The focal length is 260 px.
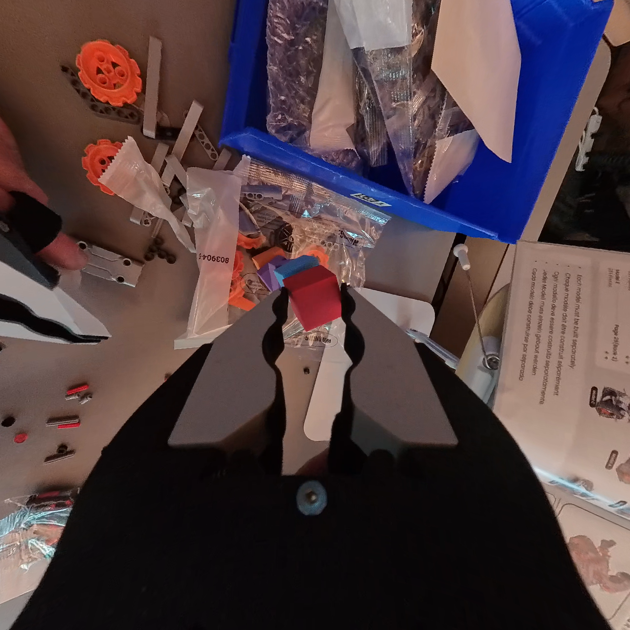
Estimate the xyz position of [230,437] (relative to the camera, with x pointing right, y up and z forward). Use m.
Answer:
(-0.020, -0.029, 0.063)

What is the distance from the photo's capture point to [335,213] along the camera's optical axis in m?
0.263

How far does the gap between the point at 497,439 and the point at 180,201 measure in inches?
10.78

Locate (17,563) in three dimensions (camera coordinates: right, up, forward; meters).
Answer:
(-0.298, -0.249, 0.265)

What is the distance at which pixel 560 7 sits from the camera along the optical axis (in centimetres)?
23.8

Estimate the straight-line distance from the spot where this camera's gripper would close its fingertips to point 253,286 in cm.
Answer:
14.0

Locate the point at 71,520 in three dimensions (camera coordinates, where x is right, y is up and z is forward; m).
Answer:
(-0.045, -0.038, 0.049)

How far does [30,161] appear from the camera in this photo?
0.198 meters

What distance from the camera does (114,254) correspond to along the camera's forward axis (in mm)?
229

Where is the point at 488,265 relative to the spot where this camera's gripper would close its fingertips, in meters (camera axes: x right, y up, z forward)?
(0.270, 0.062, 0.259)

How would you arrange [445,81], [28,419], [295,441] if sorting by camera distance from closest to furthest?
1. [445,81]
2. [28,419]
3. [295,441]

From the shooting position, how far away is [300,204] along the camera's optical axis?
0.815 ft

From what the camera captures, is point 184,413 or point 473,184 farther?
point 473,184

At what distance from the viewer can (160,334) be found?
26.6cm

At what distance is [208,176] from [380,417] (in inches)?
9.11

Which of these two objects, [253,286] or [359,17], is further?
[253,286]

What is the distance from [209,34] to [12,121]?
0.528 feet

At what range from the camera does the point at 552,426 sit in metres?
0.162

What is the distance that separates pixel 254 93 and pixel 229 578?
0.926 ft

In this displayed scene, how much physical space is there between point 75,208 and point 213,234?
111 mm

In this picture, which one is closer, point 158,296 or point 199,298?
point 199,298

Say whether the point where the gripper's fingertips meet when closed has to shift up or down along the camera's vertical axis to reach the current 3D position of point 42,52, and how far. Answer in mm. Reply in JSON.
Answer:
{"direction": "up", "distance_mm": 170}

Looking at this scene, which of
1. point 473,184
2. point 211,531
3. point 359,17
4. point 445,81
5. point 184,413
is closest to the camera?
point 211,531

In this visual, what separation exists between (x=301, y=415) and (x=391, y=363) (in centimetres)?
30.4

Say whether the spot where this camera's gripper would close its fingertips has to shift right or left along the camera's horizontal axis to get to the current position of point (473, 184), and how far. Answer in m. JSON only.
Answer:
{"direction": "right", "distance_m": 0.186}

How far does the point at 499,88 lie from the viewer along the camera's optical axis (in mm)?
236

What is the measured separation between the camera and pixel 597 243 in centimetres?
142.3
